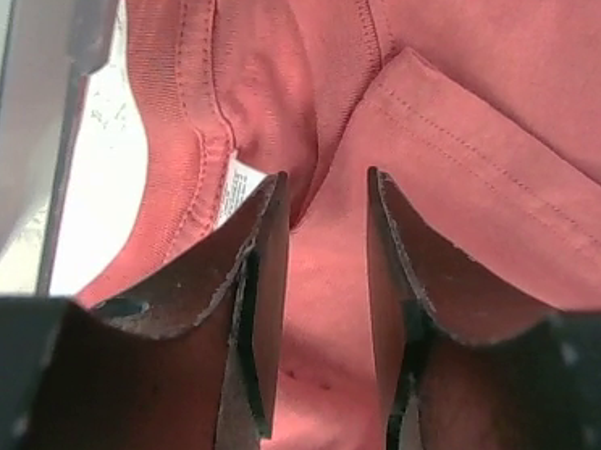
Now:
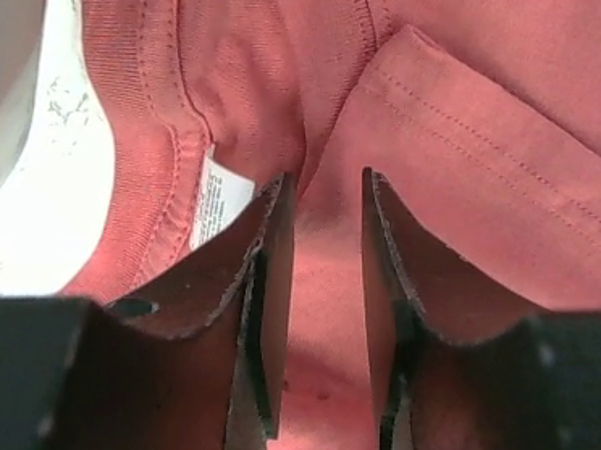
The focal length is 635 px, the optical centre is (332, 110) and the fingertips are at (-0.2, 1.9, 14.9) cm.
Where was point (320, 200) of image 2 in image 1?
[328, 201]
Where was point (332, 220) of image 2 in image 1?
[338, 220]
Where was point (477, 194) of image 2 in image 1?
[465, 197]
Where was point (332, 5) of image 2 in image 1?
[344, 29]
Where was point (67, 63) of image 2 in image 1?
[110, 76]
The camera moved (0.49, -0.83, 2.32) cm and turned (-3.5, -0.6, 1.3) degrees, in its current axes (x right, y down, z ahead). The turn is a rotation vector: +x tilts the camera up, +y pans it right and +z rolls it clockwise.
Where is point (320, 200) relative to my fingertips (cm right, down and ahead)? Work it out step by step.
In image 1: (328, 201)
Lens distortion: small
Without the rotation = (328, 201) rotated by (3.5, 0.6, -1.3) degrees = (336, 162)
Shift in y = 162 - 200 = -38 px
Pixels from centre = 162 - 110 = 52 px
Depth = (focal length * move down - pixels from centre * move ahead) / shift = (635 * (-0.83) - 52 * 2.32) / (-38) = (-527.05 - 120.64) / (-38) = -647.69 / (-38) = 17.0 cm
Right of the camera = (x - centre x) * depth / focal length = (320 - 332) * 17.0 / 635 = -0.3 cm
Down from the camera = (y - centre y) * depth / focal length = (200 - 110) * 17.0 / 635 = 2.4 cm
Offset = (right, down, depth) - fingertips = (-0.3, 2.4, 17.0) - (-0.2, 1.9, 14.9) = (-0.1, 0.5, 2.1) cm
Would closing now pinch that exact spot? no
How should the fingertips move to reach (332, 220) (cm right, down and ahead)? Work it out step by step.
In image 1: (338, 220)
Lens distortion: small
Without the rotation = (338, 220) rotated by (3.5, 0.6, -1.3) degrees = (347, 180)
Shift in y = 180 - 220 = -40 px
Pixels from centre = 180 - 110 = 70 px
Depth = (focal length * move down - pixels from centre * move ahead) / shift = (635 * (-0.83) - 70 * 2.32) / (-40) = (-527.05 - 162.4) / (-40) = -689.45 / (-40) = 17.2 cm
Right of the camera = (x - centre x) * depth / focal length = (332 - 332) * 17.2 / 635 = 0.0 cm
Down from the camera = (y - centre y) * depth / focal length = (220 - 110) * 17.2 / 635 = 3.0 cm
Offset = (right, down, depth) - fingertips = (0.0, 3.0, 17.2) - (-0.2, 1.9, 14.9) = (0.2, 1.1, 2.3) cm
Would closing now pinch that exact spot? no
